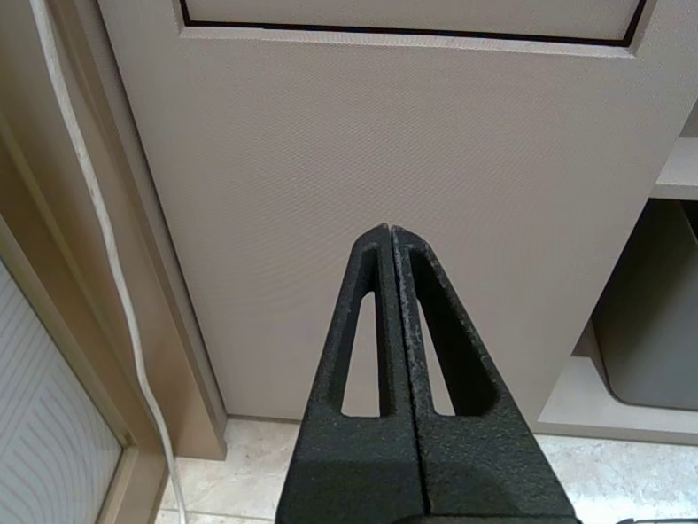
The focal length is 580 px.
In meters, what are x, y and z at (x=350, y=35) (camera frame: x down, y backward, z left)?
(-0.155, -0.395, -0.001)

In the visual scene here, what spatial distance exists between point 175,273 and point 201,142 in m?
0.179

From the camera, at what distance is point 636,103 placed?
0.394 m

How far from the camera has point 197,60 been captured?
1.397 ft

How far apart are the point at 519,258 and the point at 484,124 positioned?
0.145 metres

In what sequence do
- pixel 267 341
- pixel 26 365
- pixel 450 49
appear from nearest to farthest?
1. pixel 450 49
2. pixel 26 365
3. pixel 267 341

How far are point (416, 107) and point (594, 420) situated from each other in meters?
0.523

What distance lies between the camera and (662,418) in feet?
2.427

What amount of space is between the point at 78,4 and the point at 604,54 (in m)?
0.353

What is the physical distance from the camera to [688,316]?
2.047ft

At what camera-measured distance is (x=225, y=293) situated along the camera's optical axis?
0.629 metres

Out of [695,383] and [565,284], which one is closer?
[565,284]

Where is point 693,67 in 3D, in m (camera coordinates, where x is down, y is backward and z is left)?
(-0.124, -0.370, -0.220)

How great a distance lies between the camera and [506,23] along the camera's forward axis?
379 millimetres

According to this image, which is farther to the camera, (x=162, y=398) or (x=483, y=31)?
(x=162, y=398)

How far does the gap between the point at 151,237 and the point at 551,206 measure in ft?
1.191

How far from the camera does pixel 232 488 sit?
2.639 feet

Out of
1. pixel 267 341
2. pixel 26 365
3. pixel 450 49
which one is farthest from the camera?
pixel 267 341

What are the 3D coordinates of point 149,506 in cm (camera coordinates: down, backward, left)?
(33.8, -78.3, 27.6)

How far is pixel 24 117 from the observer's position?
0.421m

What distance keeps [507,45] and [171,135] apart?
0.910ft

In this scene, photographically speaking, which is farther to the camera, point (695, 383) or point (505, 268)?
point (695, 383)

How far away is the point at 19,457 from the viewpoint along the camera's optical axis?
538 millimetres
